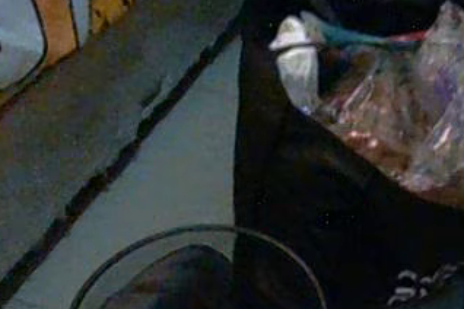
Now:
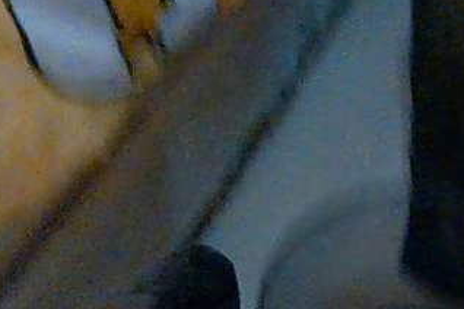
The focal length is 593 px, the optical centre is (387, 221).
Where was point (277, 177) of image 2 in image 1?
[108, 225]
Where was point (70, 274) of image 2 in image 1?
out of view
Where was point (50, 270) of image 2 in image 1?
out of view
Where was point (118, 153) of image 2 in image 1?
out of view
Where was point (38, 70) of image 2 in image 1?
out of view
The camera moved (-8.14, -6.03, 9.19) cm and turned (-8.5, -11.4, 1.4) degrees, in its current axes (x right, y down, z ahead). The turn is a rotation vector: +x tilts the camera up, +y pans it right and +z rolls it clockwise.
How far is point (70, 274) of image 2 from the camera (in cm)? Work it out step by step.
Match in image 1: out of view, so can't triangulate
Estimated depth ≈ 56.2 cm
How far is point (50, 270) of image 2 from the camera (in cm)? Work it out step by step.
Match in image 1: out of view, so can't triangulate
Estimated depth ≈ 53.3 cm
